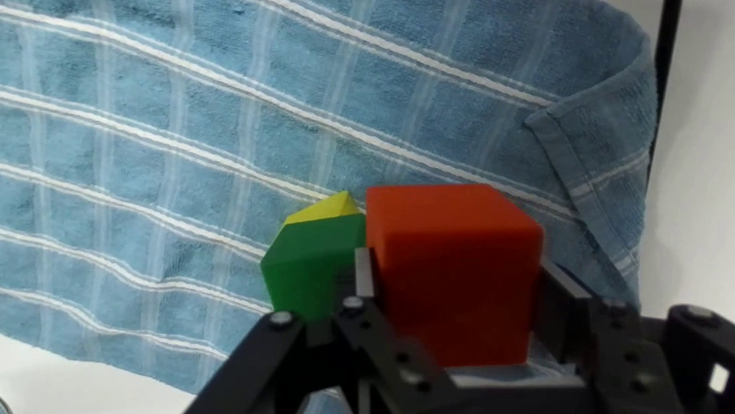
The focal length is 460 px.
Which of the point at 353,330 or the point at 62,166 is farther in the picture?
the point at 62,166

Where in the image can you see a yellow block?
(330, 207)

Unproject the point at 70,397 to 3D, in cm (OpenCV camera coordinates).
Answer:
(-28.4, 18.2, 42.8)

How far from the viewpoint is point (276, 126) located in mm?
297

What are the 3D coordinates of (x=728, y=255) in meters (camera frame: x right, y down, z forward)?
(0.233, 0.032, 0.302)

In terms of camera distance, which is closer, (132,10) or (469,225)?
(469,225)

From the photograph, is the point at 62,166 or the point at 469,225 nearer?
the point at 469,225

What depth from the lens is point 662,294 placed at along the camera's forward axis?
31.9 centimetres

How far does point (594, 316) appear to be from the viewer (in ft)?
0.375

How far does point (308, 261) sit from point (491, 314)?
0.336 feet

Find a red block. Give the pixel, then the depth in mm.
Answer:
(453, 261), 141 mm

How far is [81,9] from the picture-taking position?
0.278 metres

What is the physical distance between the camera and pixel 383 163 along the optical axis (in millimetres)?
294

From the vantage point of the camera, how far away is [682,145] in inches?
11.01

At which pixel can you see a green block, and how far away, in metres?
[307,261], 0.223 metres

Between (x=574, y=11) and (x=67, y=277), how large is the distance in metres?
0.408

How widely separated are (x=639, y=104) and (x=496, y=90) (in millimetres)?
75

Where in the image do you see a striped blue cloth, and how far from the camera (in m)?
[209, 113], 0.300 m

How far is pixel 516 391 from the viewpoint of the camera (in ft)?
0.290

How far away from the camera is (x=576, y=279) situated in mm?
140

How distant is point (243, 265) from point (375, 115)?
0.494ft
